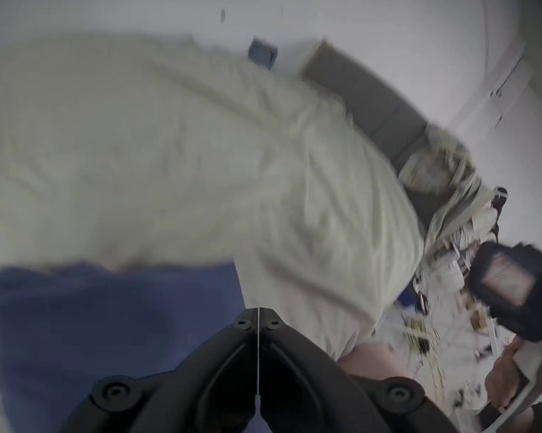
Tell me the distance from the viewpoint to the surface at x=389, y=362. Relative to the camera, the surface at x=389, y=362 sits at a depth of 23.2 centimetres.
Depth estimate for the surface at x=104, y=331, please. The picture puts the surface at x=104, y=331 at a depth of 10.3 centimetres.
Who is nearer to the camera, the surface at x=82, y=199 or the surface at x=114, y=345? Looking at the surface at x=82, y=199 and the surface at x=114, y=345, the camera sits closer to the surface at x=114, y=345.
